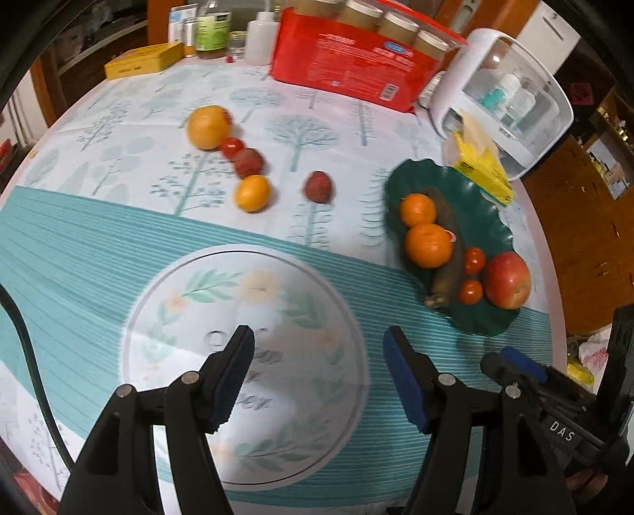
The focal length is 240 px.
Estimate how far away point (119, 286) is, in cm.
15.9
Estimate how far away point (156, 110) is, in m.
0.25
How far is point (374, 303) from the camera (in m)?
0.21
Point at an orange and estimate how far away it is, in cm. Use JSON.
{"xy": [428, 242], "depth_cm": 20.3}
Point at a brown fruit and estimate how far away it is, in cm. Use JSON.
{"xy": [317, 188], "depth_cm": 22.0}
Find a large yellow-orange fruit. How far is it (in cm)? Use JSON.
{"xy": [208, 127], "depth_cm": 20.5}
